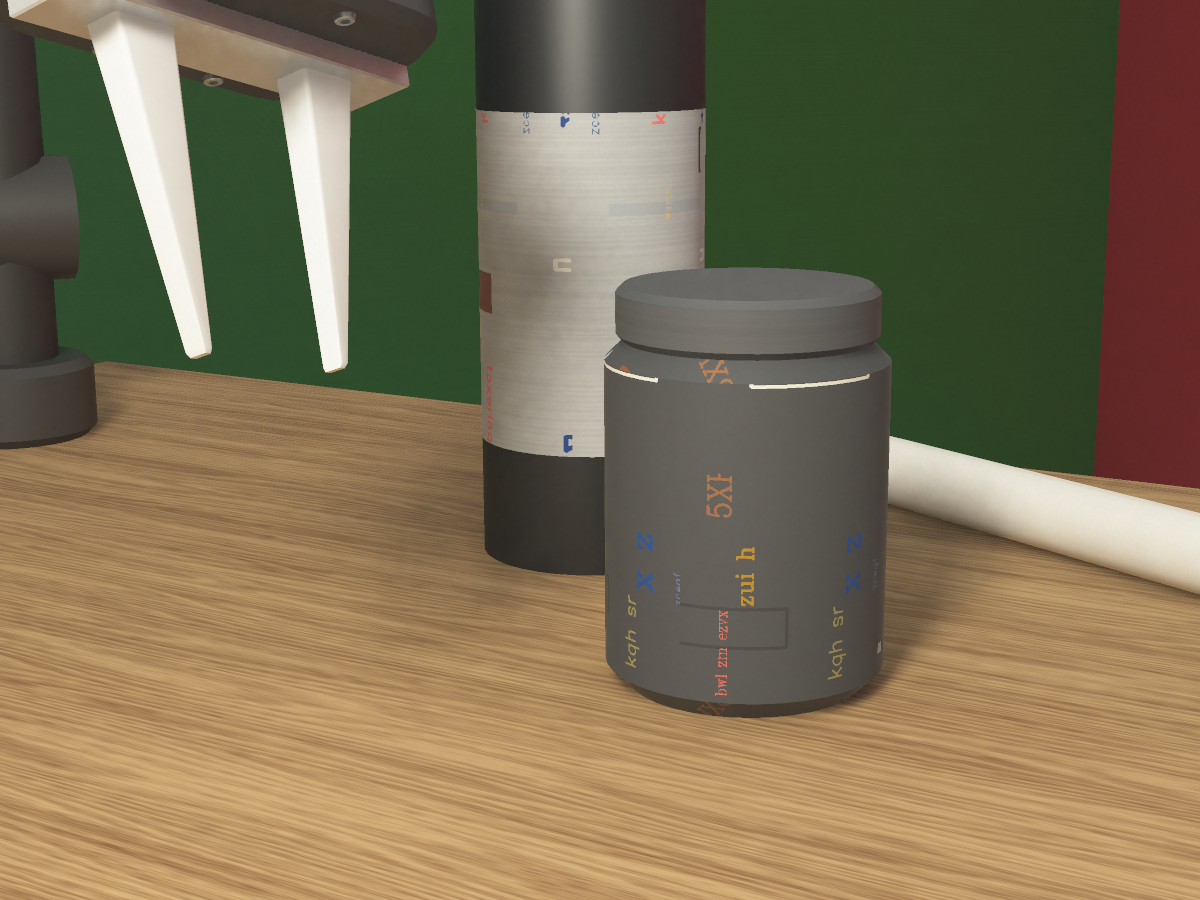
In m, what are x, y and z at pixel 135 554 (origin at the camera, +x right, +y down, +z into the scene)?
(-0.160, 0.036, 0.637)

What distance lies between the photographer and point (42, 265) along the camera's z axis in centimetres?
80.2

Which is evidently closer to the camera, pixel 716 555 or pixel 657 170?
pixel 716 555

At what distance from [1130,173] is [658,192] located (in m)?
3.31

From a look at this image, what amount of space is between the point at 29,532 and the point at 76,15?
12.62 inches

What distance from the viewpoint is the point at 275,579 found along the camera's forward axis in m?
0.61

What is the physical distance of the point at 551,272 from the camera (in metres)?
0.59

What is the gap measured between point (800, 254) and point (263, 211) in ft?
3.39

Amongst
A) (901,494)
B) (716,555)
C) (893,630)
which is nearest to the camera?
(716,555)

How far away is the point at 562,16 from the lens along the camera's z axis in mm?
571

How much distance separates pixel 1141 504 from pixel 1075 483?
32mm

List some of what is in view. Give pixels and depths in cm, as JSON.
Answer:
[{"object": "jar", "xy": [746, 489], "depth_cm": 46.3}]

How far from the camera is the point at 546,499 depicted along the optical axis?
1.992ft

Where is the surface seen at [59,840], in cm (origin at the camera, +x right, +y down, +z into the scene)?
(-12.0, 8.7, 41.2)

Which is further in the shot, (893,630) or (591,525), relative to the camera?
(591,525)

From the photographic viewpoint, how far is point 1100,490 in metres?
0.61

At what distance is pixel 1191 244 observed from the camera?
11.734 feet

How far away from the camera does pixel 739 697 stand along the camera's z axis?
0.47 metres
